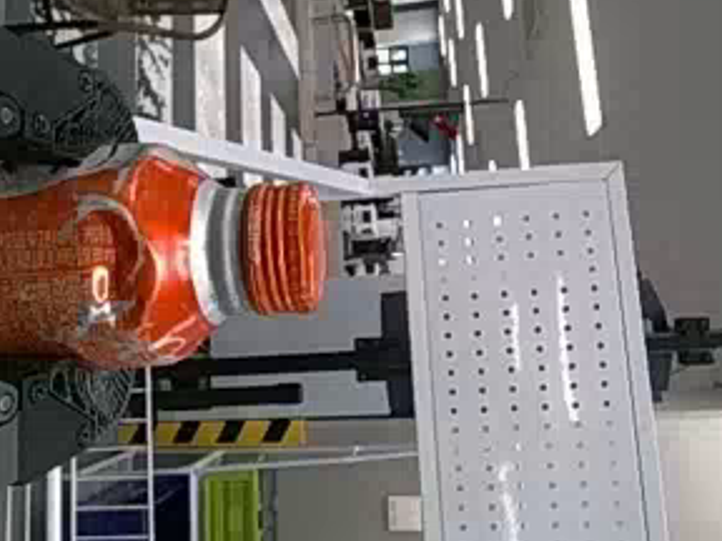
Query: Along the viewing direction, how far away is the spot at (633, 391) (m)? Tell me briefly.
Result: About 0.46 m from the camera.
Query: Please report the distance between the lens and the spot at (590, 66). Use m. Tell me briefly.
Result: Around 4.00 m.
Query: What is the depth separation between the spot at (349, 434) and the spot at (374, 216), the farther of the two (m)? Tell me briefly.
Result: About 6.26 m.
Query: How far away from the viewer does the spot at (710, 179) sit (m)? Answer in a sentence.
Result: It's 2.64 m away.
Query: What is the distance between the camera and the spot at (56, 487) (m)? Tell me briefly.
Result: Roughly 0.50 m from the viewpoint.
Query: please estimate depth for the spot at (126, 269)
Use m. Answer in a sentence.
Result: It's roughly 0.12 m from the lens.
